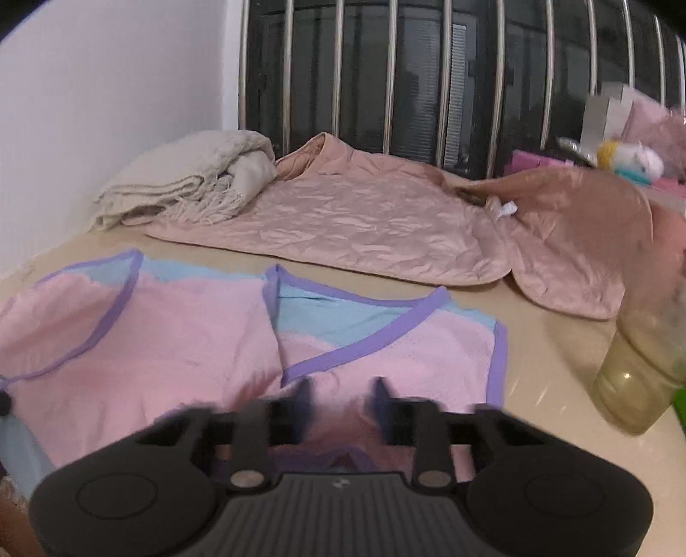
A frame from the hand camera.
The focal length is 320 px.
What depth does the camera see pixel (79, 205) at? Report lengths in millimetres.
Around 447 mm.

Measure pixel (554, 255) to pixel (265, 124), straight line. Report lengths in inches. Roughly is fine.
Around 32 in.

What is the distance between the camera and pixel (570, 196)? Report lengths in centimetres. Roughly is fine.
Around 38 cm.

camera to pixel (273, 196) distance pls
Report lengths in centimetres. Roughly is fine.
Around 52 cm.

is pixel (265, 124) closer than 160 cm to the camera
Yes.

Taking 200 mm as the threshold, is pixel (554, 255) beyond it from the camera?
Yes.

